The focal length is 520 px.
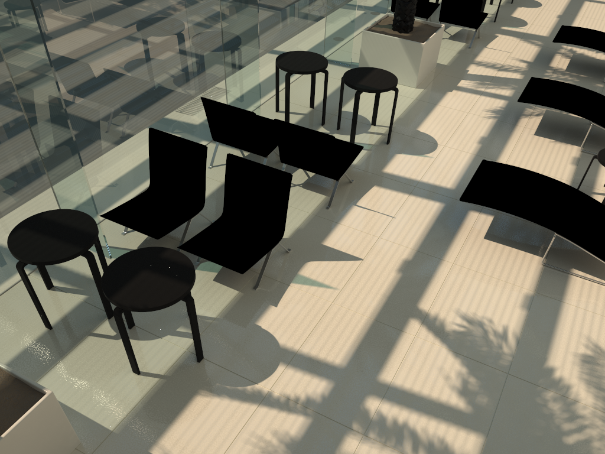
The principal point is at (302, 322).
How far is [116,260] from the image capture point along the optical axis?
3936mm

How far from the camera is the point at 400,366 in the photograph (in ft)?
14.2

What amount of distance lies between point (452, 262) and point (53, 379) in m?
3.85

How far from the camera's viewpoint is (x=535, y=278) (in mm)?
5137

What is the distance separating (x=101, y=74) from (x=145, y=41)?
25.9 inches

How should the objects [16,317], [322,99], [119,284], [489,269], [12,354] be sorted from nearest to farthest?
[119,284] < [12,354] < [16,317] < [489,269] < [322,99]

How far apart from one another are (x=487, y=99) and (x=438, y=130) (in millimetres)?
1395

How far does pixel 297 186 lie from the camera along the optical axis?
6.09 m

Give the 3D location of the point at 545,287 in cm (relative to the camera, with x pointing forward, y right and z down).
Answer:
(506, 239, -35)

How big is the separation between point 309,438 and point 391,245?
2461 mm

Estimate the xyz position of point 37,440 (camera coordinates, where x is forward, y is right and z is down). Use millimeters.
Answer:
(3312, -1704, 757)

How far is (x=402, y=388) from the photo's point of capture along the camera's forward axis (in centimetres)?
417

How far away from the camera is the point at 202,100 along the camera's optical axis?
5.67m

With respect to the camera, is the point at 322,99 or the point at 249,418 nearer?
the point at 249,418

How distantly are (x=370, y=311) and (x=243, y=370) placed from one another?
4.33 feet

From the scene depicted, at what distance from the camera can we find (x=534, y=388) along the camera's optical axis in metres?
4.22

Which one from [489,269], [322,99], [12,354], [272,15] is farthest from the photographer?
[322,99]

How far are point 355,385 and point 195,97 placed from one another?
13.4 ft

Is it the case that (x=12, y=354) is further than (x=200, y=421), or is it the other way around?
(x=12, y=354)

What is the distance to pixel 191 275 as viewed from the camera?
12.7ft

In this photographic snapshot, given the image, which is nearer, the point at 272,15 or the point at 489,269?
the point at 489,269

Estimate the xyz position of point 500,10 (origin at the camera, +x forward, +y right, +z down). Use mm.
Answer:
(10832, 4168, -6569)

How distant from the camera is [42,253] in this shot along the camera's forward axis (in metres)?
3.97
